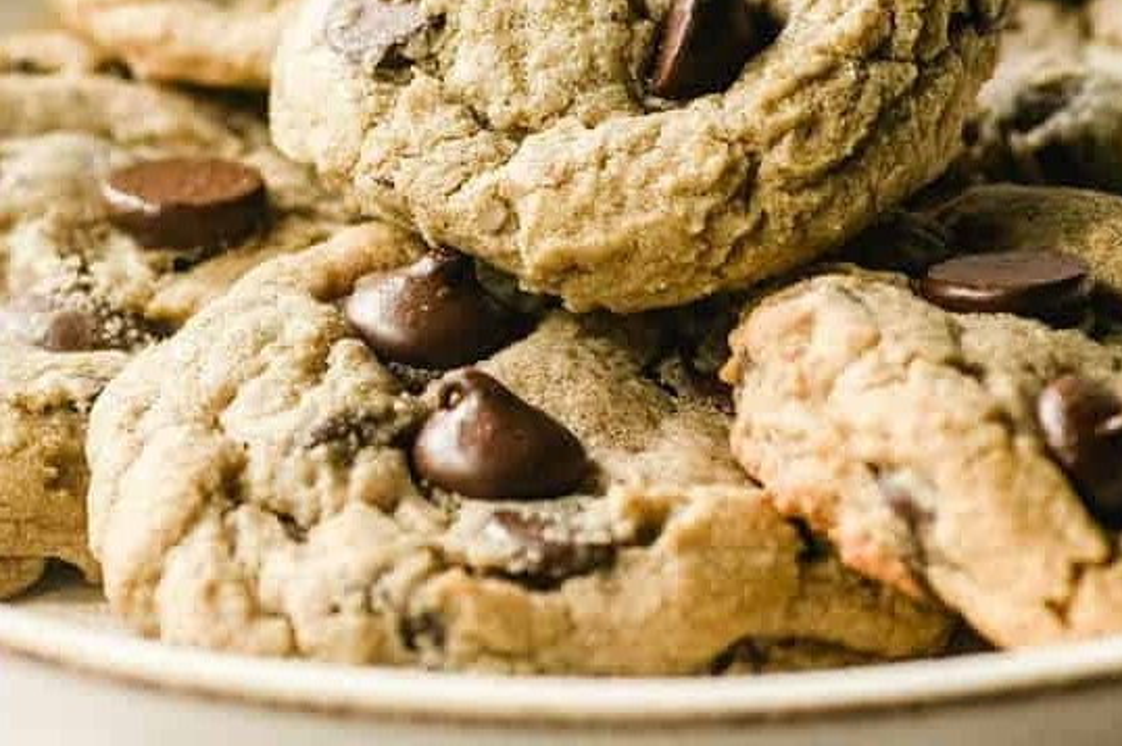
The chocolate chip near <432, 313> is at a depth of twelve inches.
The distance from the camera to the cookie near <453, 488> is twelve inches.
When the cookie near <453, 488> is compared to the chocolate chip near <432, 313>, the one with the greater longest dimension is the cookie.
